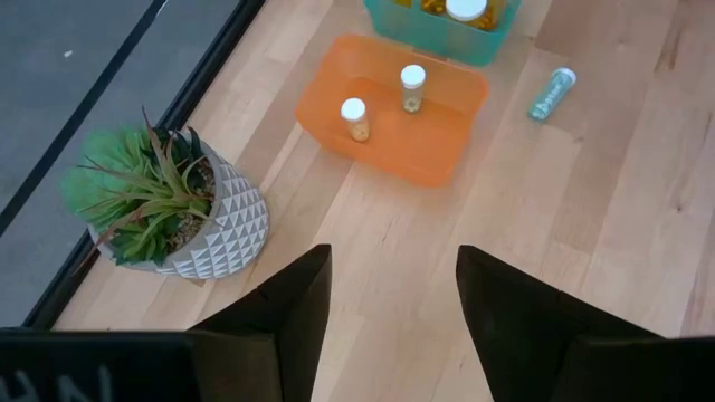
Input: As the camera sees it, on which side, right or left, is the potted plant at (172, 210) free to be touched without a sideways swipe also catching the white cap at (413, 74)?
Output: left
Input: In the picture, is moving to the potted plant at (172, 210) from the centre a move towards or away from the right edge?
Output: away from
